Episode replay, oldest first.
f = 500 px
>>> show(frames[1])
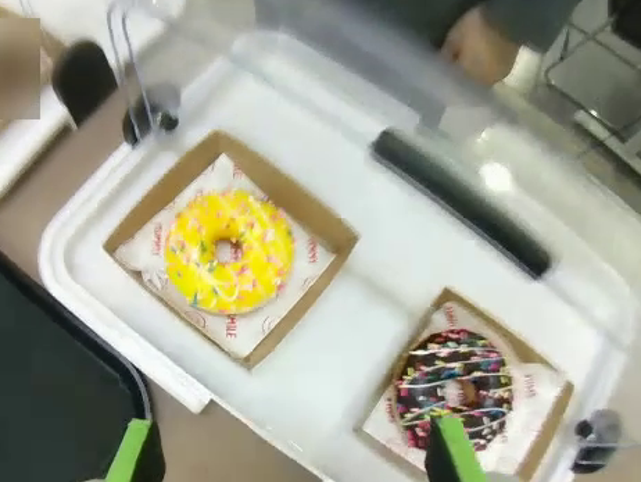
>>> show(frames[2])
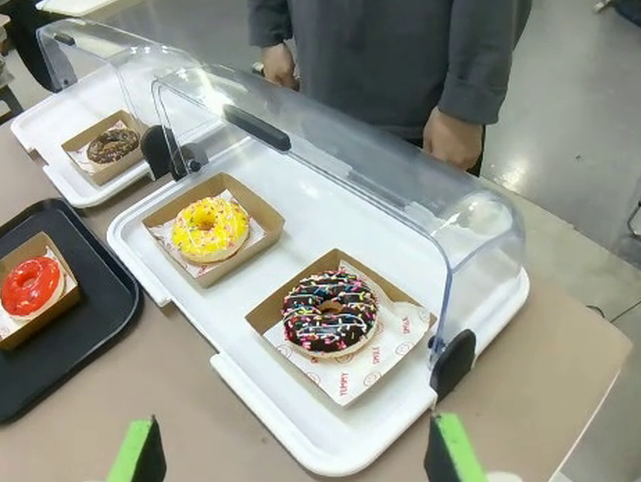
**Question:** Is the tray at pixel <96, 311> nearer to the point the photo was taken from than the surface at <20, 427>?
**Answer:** no

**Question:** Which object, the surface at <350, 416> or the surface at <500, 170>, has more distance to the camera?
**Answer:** the surface at <500, 170>

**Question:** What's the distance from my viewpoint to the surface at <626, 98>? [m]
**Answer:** 2.209 m

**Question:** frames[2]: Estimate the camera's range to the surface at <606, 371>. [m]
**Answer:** 0.438 m

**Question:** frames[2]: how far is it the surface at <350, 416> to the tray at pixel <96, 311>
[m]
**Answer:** 0.330 m

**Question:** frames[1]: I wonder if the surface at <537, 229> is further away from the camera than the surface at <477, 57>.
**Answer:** no

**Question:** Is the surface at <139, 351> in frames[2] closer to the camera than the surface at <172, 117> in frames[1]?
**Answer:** no

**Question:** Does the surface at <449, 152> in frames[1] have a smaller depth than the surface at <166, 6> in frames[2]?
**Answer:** yes

